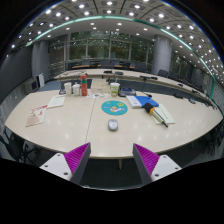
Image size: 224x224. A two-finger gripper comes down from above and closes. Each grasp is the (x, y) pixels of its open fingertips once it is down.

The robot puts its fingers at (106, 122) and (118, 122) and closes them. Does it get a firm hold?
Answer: Yes

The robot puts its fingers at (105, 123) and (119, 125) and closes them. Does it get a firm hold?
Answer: Yes

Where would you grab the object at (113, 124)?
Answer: [[106, 125], [119, 126]]

